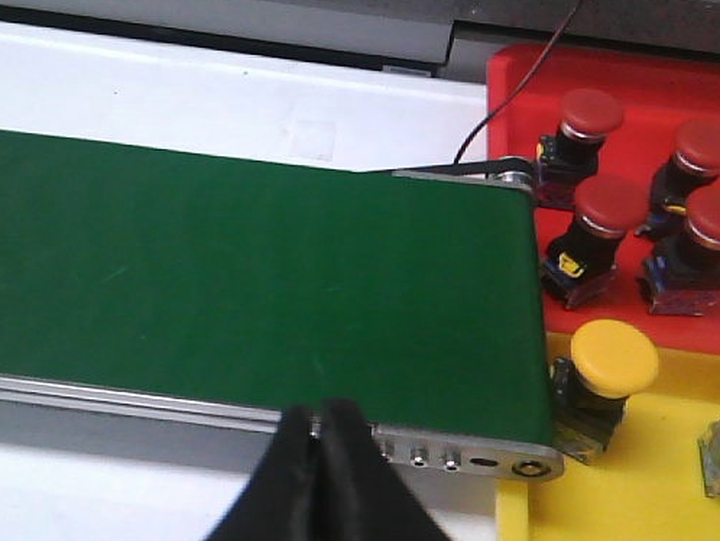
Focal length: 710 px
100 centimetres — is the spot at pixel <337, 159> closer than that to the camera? Yes
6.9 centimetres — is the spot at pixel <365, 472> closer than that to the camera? No
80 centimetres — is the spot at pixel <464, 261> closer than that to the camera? Yes
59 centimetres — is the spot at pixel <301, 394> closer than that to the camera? Yes
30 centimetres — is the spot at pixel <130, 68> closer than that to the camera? No
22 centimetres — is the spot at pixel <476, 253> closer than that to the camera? No
